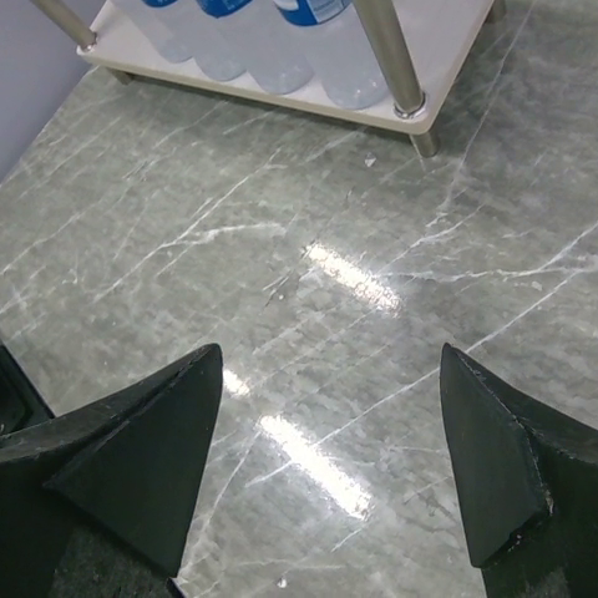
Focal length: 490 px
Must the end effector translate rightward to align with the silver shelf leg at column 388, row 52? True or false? true
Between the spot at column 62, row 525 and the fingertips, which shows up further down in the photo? the spot at column 62, row 525
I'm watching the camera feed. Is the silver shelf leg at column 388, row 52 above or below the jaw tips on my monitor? above
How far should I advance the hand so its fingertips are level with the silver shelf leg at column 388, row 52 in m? 0.277m
